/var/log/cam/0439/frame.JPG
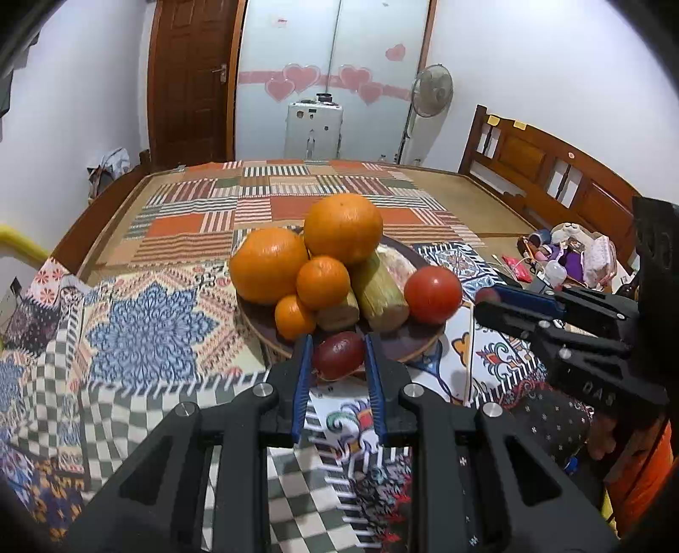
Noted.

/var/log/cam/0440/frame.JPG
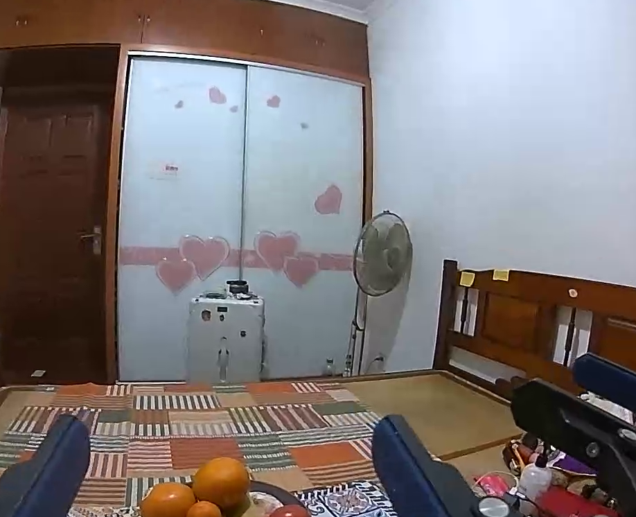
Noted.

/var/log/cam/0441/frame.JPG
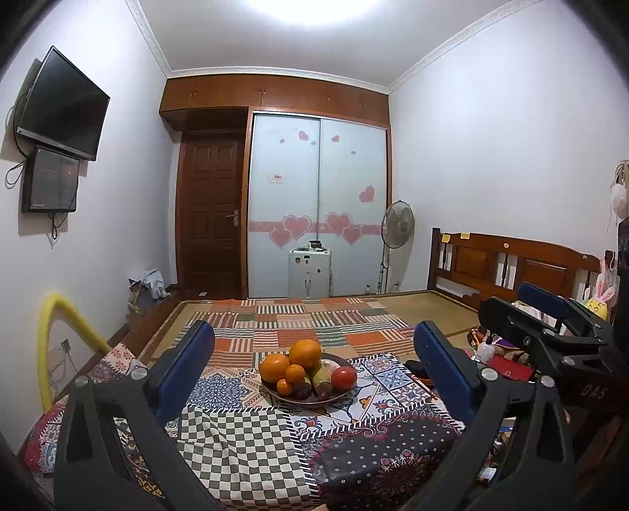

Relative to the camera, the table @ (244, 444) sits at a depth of 273 mm.
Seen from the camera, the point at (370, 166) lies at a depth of 2454 mm.
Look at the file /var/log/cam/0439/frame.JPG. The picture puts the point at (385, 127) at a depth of 1976 mm.
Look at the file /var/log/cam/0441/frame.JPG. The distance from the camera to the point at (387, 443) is 276 mm.
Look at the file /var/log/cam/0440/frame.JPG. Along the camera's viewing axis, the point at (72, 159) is 2495 mm out.
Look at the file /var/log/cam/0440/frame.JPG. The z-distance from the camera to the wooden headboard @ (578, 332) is 1327 mm.
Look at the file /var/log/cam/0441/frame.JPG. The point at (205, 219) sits 2695 mm from the camera.
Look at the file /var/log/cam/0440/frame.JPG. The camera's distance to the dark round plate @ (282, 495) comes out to 488 mm.
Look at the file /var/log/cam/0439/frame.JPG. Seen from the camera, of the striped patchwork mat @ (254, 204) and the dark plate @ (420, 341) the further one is the striped patchwork mat.
